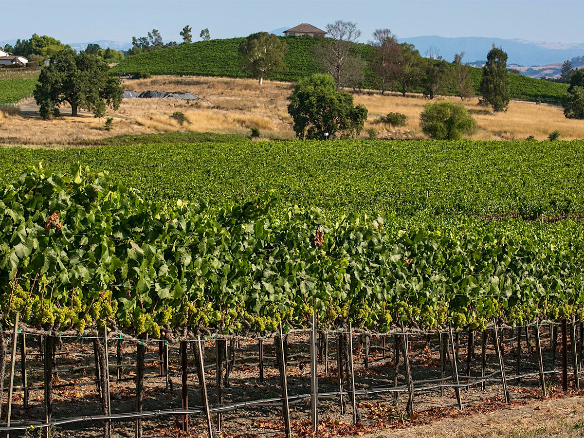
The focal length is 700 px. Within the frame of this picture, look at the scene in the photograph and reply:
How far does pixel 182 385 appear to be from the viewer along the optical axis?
12.2 metres

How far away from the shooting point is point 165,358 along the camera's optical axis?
15494mm

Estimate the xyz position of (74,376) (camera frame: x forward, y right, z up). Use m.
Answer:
(15.55, -4.87, -3.53)

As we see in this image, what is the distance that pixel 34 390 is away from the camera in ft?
45.6

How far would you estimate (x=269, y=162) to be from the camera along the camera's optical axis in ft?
176

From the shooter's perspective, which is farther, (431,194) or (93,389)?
(431,194)

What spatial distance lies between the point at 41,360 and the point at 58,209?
6.95 metres

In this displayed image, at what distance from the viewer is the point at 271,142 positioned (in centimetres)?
6487

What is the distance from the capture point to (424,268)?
47.8ft

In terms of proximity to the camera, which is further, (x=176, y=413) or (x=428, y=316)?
(x=428, y=316)

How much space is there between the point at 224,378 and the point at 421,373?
499cm

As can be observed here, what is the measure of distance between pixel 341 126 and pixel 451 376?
62486 mm

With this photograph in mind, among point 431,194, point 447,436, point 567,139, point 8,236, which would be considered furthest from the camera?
point 567,139

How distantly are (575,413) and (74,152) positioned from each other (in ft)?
162

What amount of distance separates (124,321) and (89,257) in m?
1.35

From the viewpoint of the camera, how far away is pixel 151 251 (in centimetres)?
1117

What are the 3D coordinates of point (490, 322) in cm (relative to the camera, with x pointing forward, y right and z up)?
(1562, 445, -233)

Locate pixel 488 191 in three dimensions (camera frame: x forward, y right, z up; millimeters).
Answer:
(43936, 12393, 1735)

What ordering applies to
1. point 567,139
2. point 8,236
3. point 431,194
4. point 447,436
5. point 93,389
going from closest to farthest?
point 8,236
point 447,436
point 93,389
point 431,194
point 567,139

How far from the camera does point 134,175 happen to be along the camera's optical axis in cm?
4636

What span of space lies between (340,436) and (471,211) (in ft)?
96.1

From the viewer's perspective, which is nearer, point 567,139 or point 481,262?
point 481,262

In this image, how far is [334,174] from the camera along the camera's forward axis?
163ft
